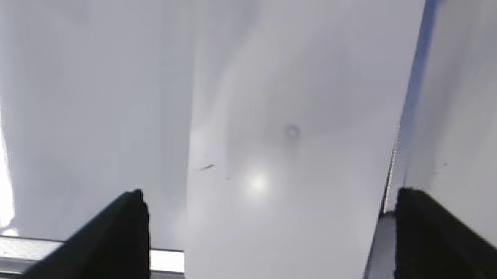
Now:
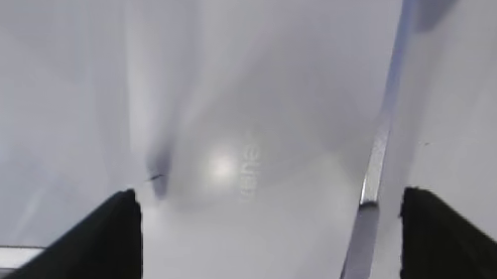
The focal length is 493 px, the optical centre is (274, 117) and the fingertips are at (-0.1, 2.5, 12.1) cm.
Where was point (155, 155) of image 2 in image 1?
[210, 146]
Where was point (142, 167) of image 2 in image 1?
[198, 156]
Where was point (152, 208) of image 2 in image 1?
[201, 198]
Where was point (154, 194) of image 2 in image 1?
[204, 184]
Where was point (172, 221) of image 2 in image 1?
[217, 212]
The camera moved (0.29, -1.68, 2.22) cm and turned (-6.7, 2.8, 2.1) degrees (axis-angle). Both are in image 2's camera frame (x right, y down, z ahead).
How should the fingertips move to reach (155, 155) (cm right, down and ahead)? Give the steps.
Match in image 1: (210, 146)
Lens distortion: small
With the camera's turn undone = (210, 146) rotated by (6.7, -2.8, -2.1) degrees = (185, 91)
Disparity in y = 91 - 155 = -64 px
Pixels from centre = 91 - 117 = -26 px
Depth = (focal length × move down - pixels from centre × move ahead) / disparity = (493 × (-1.68) - (-26) × 2.22) / (-64) = (-828.24 - (-57.72)) / (-64) = -770.52 / (-64) = 12.0 cm
Right of the camera = (x - centre x) × depth / focal length = (155 - 274) × 12.0 / 493 = -2.9 cm
Down from the camera = (y - centre y) × depth / focal length = (155 - 117) × 12.0 / 493 = 0.9 cm
Offset = (right, down, depth) - fingertips = (-2.9, 0.9, 12.0) - (-0.1, 2.5, 12.1) = (-2.8, -1.6, -0.1) cm
Would closing now pinch that exact spot? maybe
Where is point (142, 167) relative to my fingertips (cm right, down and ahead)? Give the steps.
Match in image 1: (198, 156)
Lens distortion: small
With the camera's turn undone = (198, 156) rotated by (6.7, -2.8, -2.1) degrees = (174, 102)
Disparity in y = 102 - 167 = -65 px
Pixels from centre = 102 - 117 = -15 px
Depth = (focal length × move down - pixels from centre × move ahead) / disparity = (493 × (-1.68) - (-15) × 2.22) / (-65) = (-828.24 - (-33.3)) / (-65) = -794.94 / (-65) = 12.2 cm
Right of the camera = (x - centre x) × depth / focal length = (142 - 274) × 12.2 / 493 = -3.3 cm
Down from the camera = (y - centre y) × depth / focal length = (167 - 117) × 12.2 / 493 = 1.2 cm
Offset = (right, down, depth) - fingertips = (-3.3, 1.2, 12.2) - (-0.1, 2.5, 12.1) = (-3.2, -1.3, 0.1) cm
Would closing now pinch that exact spot? maybe
